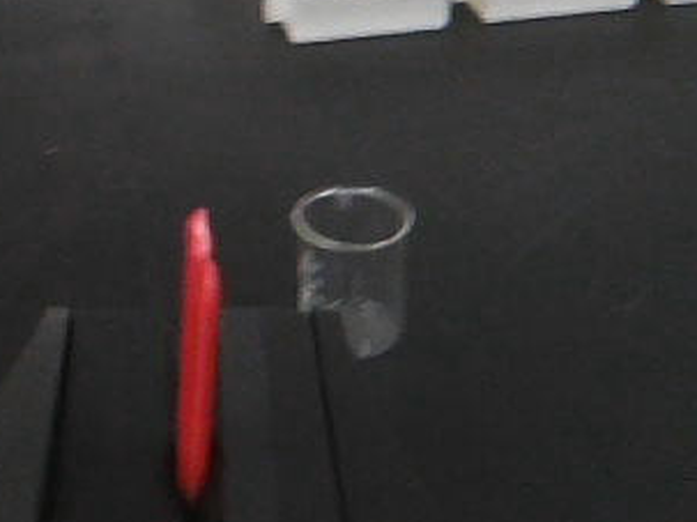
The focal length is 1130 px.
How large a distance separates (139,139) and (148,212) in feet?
0.317

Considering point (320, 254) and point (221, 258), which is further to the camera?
point (221, 258)

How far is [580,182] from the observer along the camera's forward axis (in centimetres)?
73.8

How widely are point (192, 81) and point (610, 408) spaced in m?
0.413

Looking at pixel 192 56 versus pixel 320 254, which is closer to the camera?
pixel 320 254

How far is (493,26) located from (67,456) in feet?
2.873

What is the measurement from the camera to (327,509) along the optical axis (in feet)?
0.296

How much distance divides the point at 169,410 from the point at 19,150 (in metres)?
0.685

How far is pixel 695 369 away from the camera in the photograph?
1.954 feet

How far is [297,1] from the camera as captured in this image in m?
0.871

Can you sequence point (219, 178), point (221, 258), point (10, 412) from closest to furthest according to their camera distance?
point (10, 412) → point (221, 258) → point (219, 178)

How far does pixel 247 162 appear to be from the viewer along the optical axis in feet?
2.448

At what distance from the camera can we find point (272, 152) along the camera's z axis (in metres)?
0.759

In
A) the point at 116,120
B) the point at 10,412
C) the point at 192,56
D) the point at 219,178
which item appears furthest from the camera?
the point at 192,56

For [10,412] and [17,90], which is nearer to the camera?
[10,412]

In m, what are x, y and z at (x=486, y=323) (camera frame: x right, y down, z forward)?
(0.071, 0.031, 0.618)

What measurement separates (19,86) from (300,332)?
2.531ft

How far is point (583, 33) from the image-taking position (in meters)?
0.925

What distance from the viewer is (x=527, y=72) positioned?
33.95 inches

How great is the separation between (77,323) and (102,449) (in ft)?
0.062

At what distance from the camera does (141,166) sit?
0.737m

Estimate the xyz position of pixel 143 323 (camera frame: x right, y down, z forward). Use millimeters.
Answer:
(-20, 6, 114)

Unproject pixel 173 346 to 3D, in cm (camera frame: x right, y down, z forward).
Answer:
(-1.7, 0.8, 11.1)
